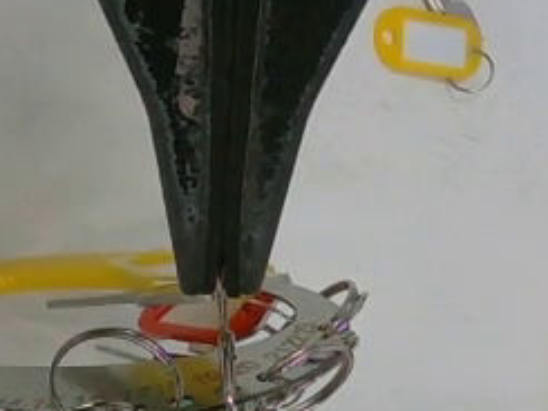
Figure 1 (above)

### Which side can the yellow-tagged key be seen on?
right

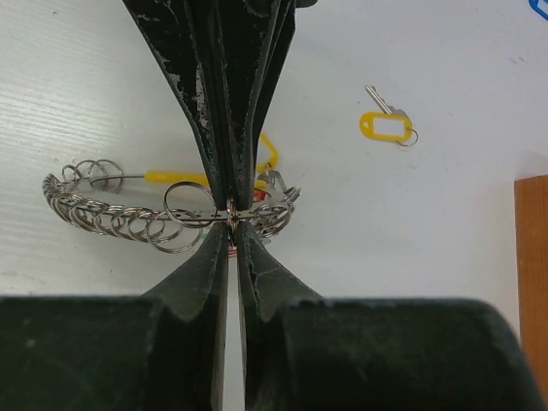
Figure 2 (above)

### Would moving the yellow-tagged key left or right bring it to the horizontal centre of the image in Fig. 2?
left

